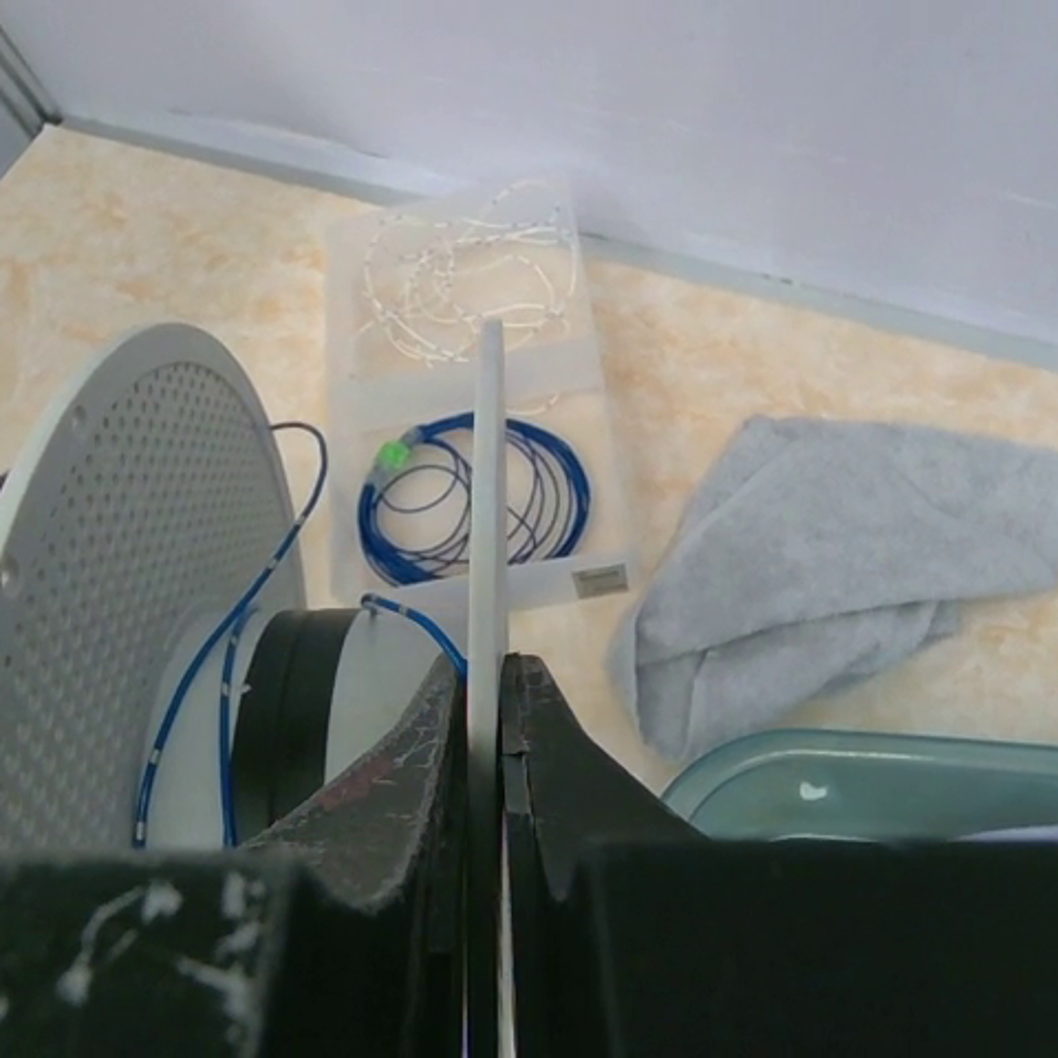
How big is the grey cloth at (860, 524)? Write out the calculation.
Real size ≈ 26.9 cm
Edges: (615, 638), (1029, 447)
Apparent size = √((1029 − 615)² + (638 − 447)²) = 456 px
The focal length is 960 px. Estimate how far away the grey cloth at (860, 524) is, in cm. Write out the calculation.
Distance = focal length × real size ÷ apparent size = 960 × 26.9 ÷ 456 = 56.6 cm
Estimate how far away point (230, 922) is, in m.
0.032
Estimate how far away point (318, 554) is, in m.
0.611
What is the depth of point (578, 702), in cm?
53.9
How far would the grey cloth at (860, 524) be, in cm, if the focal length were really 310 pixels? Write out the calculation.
Distance = focal length × real size ÷ apparent size = 310 × 26.9 ÷ 456 = 18.3 cm
